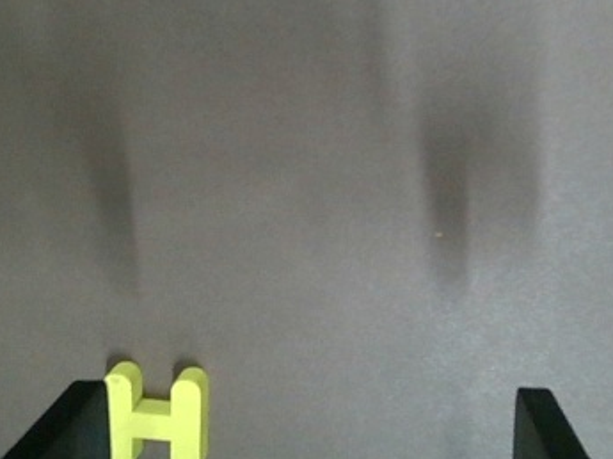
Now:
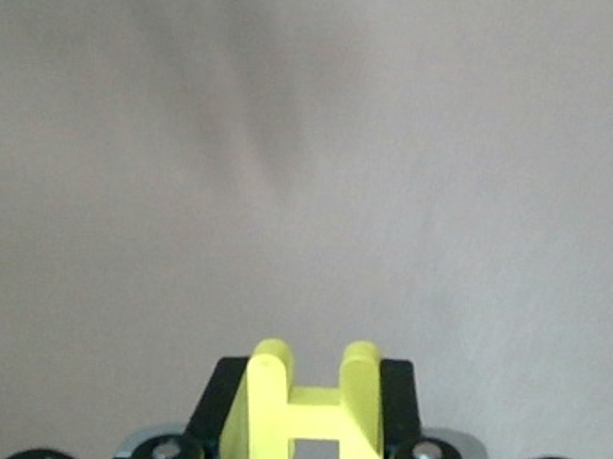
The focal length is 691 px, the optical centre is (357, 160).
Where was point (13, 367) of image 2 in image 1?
[329, 0]
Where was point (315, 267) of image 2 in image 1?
out of view
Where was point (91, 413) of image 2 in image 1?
[420, 106]
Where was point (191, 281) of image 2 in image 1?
out of view
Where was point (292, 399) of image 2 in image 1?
moved
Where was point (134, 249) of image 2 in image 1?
out of view
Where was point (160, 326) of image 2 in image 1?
out of view
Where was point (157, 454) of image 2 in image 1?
on the gripper
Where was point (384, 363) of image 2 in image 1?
on the gripper
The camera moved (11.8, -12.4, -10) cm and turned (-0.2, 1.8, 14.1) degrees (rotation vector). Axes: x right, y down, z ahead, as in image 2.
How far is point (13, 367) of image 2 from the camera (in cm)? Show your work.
Same point in image 1: (329, 0)
Lens distortion: small
With the camera's turn undone = (329, 0) rotated by (0.2, -1.8, -14.1) degrees = (269, 11)
Disparity in y = 11 - 367 = -356 px
Pixels from centre = 11 - 160 = -149 px
Depth = (focal length * move down - pixels from centre * move ahead) / disparity = (691 * (-12.4) - (-149) * (-10)) / (-356) = (-8568.4 - 1490) / (-356) = -10058.4 / (-356) = 28.3 cm
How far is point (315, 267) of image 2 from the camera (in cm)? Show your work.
Same point in image 1: out of view, so can't triangulate
Depth by eye ~ 27.8 cm
